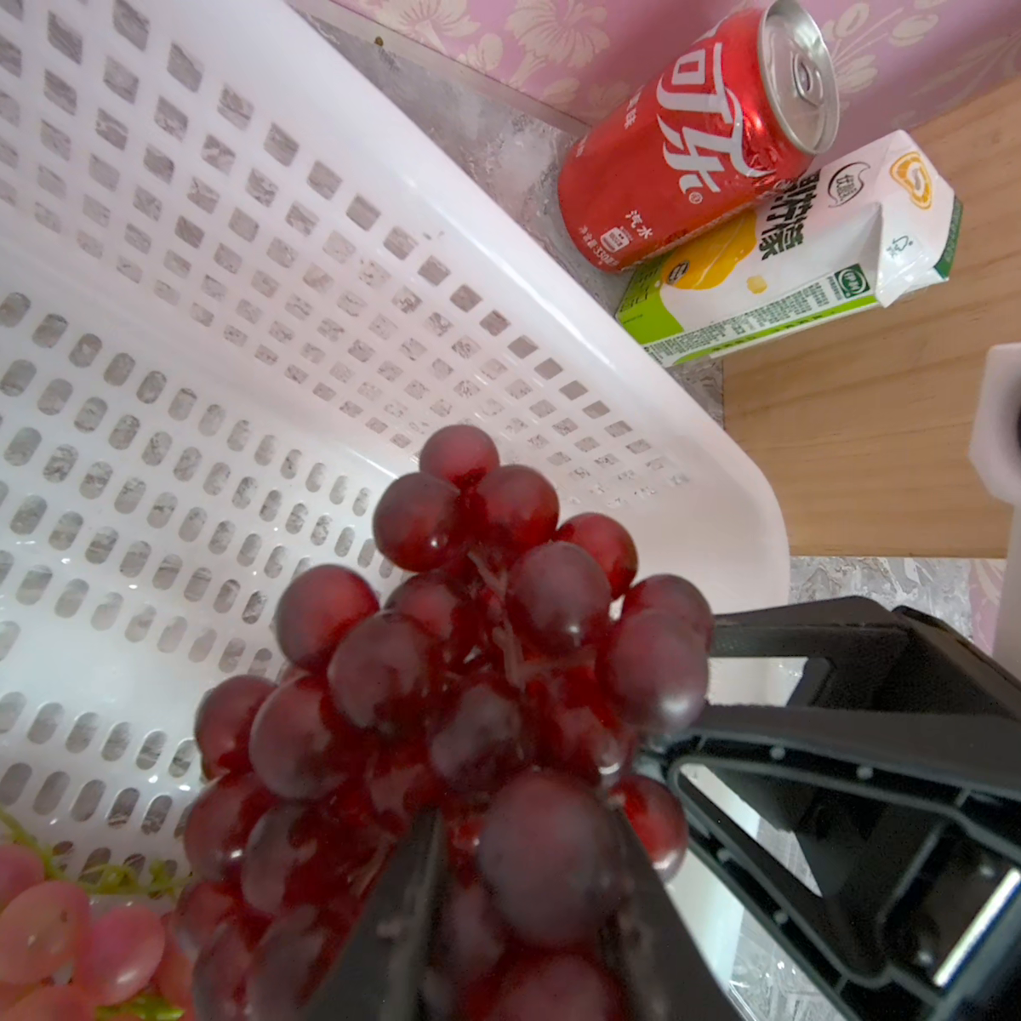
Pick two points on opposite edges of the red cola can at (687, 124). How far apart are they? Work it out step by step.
Actual span: about 6.2 cm
Endpoints: (653, 81), (752, 203)
Span in the image = sqrt((752 - 653)^2 + (203 - 81)^2) = 157 px
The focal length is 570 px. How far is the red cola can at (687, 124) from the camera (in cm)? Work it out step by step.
Depth = focal length * actual span / span in the image = 570 * 6.2 / 157 = 22.5 cm
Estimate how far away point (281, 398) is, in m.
0.20
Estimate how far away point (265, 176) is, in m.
0.14
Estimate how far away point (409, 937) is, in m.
0.07
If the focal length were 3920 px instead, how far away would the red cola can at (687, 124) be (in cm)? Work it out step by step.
Depth = focal length * actual span / span in the image = 3920 * 6.2 / 157 = 154.8 cm
